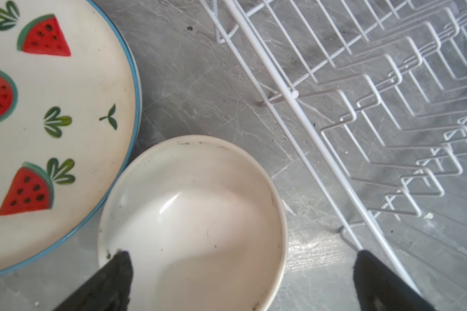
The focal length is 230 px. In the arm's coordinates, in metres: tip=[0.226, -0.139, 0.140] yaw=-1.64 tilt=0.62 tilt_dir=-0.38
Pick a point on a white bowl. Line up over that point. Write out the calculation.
White bowl: pixel (194, 216)
Going straight down, the gripper lands at: (217, 215)
Error right in the image ≈ -0.018 m
Error up in the image ≈ 0.000 m
Image right, in the arm's axes = (cos(yaw), sin(yaw)) = (cos(-1.64), sin(-1.64)) = (-0.069, -0.998)
Image up, in the arm's axes = (-sin(yaw), cos(yaw)) = (0.998, -0.069)
Move = error right × image right + error up × image up = -0.018 × (-0.069, -0.998) + 0.000 × (0.998, -0.069) = (0.001, 0.018) m
Target = tip + move = (0.226, -0.139) + (0.001, 0.018) = (0.227, -0.121) m
Length of the move = √(0.001² + 0.018²) = 0.018 m
Lined up already (within 0.02 m)? 0.018 < 0.02, so yes
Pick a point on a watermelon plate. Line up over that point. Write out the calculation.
Watermelon plate: pixel (15, 110)
Going straight down, the gripper lands at: (217, 215)
Error right in the image ≈ -0.147 m
Error up in the image ≈ 0.075 m
Image right, in the arm's axes = (cos(yaw), sin(yaw)) = (cos(-1.64), sin(-1.64)) = (-0.069, -0.998)
Image up, in the arm's axes = (-sin(yaw), cos(yaw)) = (0.998, -0.069)
Move = error right × image right + error up × image up = -0.147 × (-0.069, -0.998) + 0.075 × (0.998, -0.069) = (0.085, 0.142) m
Target = tip + move = (0.226, -0.139) + (0.085, 0.142) = (0.311, 0.003) m
Length of the move = √(0.085² + 0.142²) = 0.165 m
Lined up already (within 0.02 m)? 0.165 ≥ 0.02, so no
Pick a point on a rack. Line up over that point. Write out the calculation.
Rack: pixel (386, 74)
Going straight down, the gripper lands at: (217, 215)
Error right in the image ≈ 0.204 m
Error up in the image ≈ 0.138 m
Image right, in the arm's axes = (cos(yaw), sin(yaw)) = (cos(-1.64), sin(-1.64)) = (-0.069, -0.998)
Image up, in the arm's axes = (-sin(yaw), cos(yaw)) = (0.998, -0.069)
Move = error right × image right + error up × image up = 0.204 × (-0.069, -0.998) + 0.138 × (0.998, -0.069) = (0.124, -0.213) m
Target = tip + move = (0.226, -0.139) + (0.124, -0.213) = (0.350, -0.352) m
Length of the move = √(0.124² + (-0.213)²) = 0.246 m
Lined up already (within 0.02 m)? 0.246 ≥ 0.02, so no
